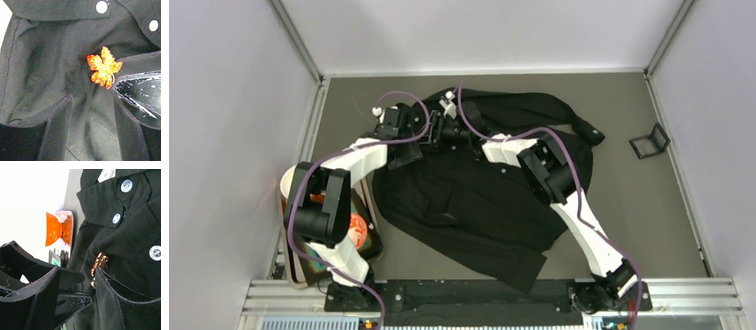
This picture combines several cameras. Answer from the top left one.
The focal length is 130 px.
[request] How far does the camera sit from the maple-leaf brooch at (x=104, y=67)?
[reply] 14.7 centimeters
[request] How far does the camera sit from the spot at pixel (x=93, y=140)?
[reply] 18.3 centimeters
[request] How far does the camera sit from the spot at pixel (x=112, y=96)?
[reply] 17.4 centimeters
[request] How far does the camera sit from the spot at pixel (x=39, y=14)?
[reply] 12.6 centimeters
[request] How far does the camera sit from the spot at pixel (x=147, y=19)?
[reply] 14.2 centimeters
